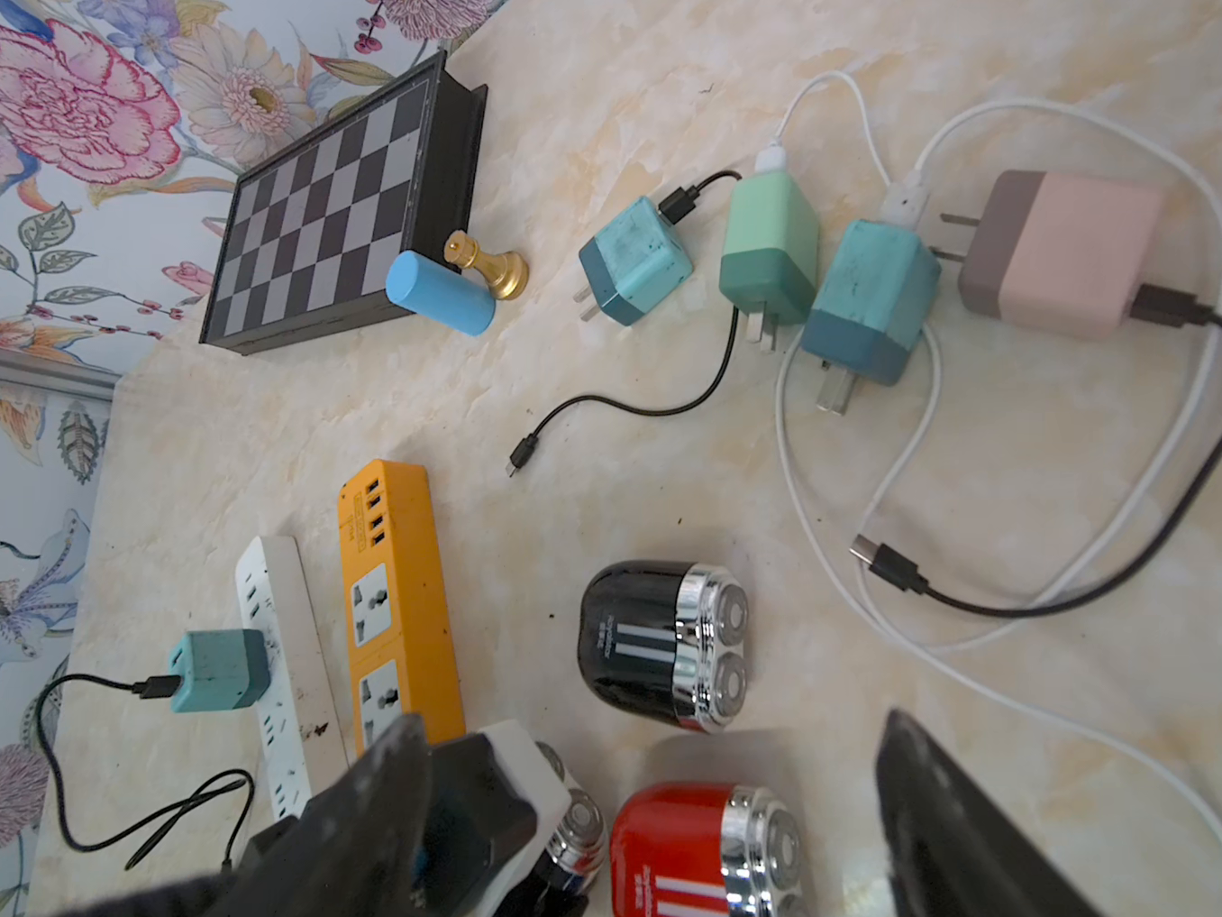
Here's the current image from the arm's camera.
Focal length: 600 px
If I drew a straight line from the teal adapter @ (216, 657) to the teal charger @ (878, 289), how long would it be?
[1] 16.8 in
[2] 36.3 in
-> 1
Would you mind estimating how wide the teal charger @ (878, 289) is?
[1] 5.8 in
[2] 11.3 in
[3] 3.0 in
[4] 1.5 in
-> 4
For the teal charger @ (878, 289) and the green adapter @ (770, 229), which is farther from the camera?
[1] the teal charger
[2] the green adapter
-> 2
